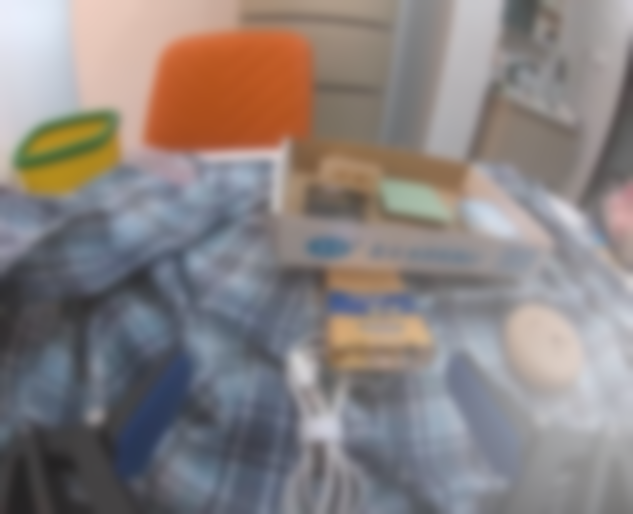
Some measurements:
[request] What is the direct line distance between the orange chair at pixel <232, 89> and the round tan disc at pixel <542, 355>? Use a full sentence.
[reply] distance from the orange chair at pixel <232, 89> to the round tan disc at pixel <542, 355> is roughly 25.1 inches
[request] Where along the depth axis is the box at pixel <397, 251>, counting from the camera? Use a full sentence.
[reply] The depth of the box at pixel <397, 251> is 7.9 inches.
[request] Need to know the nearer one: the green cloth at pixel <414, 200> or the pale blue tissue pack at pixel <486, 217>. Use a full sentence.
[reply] Between the green cloth at pixel <414, 200> and the pale blue tissue pack at pixel <486, 217>, the one closer to the camera is the pale blue tissue pack.
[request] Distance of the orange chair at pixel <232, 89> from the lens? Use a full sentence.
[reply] From where the picture was taken, the orange chair at pixel <232, 89> is about 20.7 inches away.
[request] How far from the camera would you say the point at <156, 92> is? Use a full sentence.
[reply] From the viewpoint of this photo, the point at <156, 92> is 20.6 inches away.
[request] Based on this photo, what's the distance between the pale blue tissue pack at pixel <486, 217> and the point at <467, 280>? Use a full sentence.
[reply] Going straight from the pale blue tissue pack at pixel <486, 217> to the point at <467, 280> covers 3.1 inches.
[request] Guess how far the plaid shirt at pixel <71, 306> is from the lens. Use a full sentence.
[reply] The distance from the camera to the plaid shirt at pixel <71, 306> is 6.5 inches.
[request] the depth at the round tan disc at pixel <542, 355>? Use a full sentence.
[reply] The distance from the camera to the round tan disc at pixel <542, 355> is 6.6 inches.
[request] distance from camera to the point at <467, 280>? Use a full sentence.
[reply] The point at <467, 280> lies at roughly 8.9 inches from the camera.
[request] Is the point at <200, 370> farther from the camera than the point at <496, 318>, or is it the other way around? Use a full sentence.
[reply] Between the point at <200, 370> and the point at <496, 318>, the one lying at greater depth is the point at <496, 318>.
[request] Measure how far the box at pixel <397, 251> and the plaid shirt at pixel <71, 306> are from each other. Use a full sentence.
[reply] The 3D distance between the box at pixel <397, 251> and the plaid shirt at pixel <71, 306> comes to 9.4 inches.
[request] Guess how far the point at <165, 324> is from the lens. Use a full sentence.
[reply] From the lens, the point at <165, 324> is about 7.1 inches away.
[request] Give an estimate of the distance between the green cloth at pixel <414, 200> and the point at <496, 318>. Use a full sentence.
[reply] Going straight from the green cloth at pixel <414, 200> to the point at <496, 318> covers 5.8 inches.
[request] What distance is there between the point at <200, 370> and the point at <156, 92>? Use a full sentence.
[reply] The direct distance between the point at <200, 370> and the point at <156, 92> works out to 24.8 inches.
